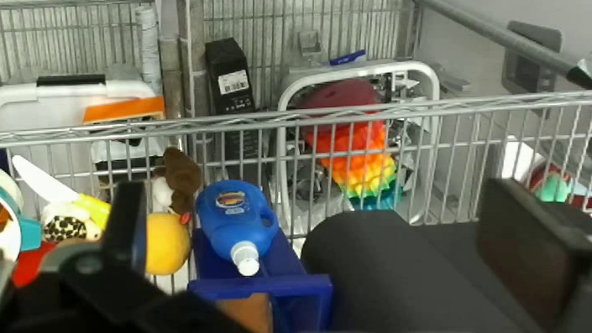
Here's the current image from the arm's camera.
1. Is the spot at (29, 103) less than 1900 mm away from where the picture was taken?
yes
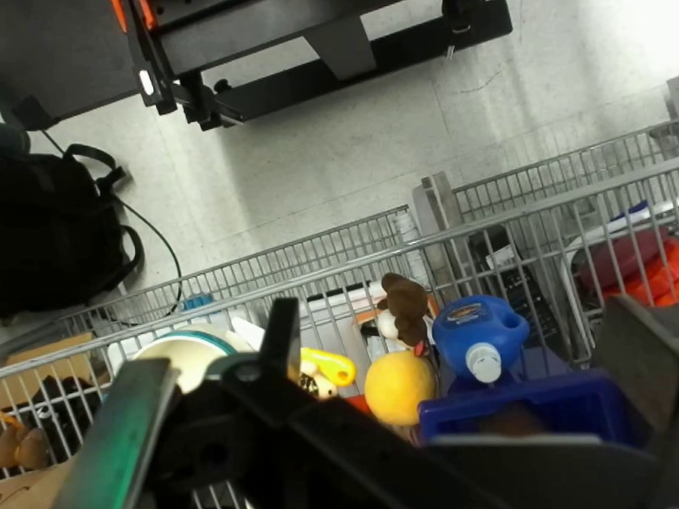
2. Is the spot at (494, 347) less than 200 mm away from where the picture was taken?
no
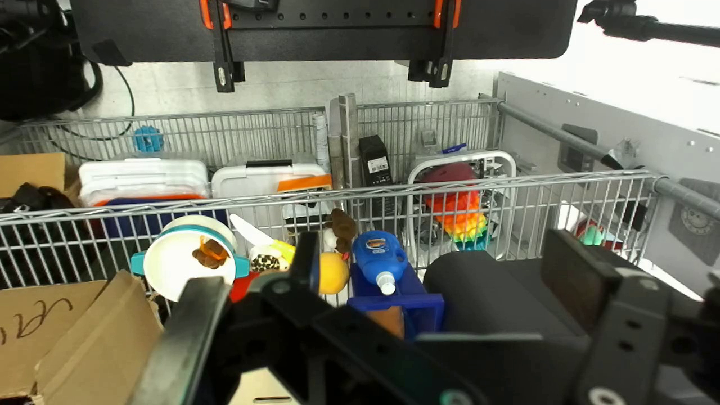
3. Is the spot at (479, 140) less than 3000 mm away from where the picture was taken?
yes
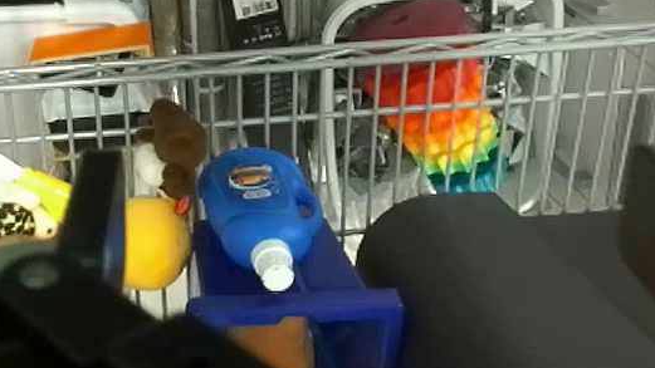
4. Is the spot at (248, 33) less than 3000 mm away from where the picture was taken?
yes
